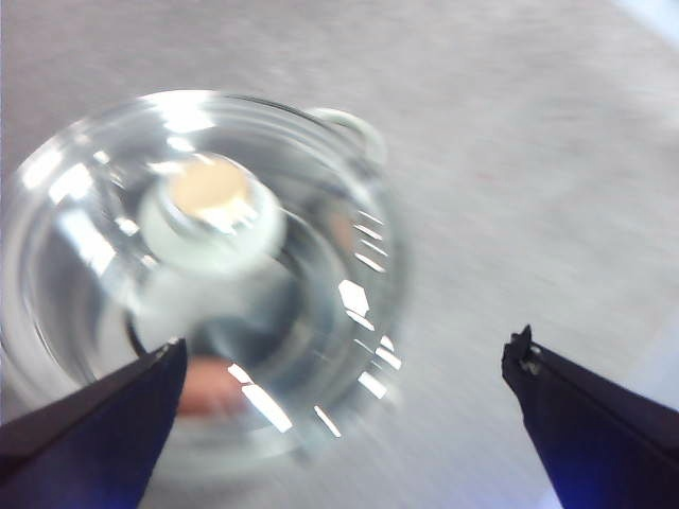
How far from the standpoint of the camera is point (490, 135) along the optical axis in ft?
1.90

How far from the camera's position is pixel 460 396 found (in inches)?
4.06

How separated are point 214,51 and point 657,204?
21.55 inches

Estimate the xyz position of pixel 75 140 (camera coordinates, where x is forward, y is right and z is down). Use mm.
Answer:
(307, -172, -73)

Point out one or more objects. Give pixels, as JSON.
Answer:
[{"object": "lid", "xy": [202, 276]}]

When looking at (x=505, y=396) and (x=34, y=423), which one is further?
(x=505, y=396)

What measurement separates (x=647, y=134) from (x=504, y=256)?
0.30m

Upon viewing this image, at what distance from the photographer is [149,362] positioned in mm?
90

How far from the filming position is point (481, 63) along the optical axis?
25.16 inches

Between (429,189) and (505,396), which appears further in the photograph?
(429,189)

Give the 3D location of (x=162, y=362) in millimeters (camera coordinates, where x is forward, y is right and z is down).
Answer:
(93, -36, 21)

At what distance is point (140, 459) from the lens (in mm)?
67

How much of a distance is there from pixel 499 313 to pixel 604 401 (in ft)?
1.32

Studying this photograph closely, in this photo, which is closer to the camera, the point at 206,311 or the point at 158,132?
the point at 158,132

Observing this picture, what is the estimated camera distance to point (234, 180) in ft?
0.82

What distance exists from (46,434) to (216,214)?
0.612 ft

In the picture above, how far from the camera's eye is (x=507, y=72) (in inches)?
25.13

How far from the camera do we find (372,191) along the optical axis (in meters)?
0.34
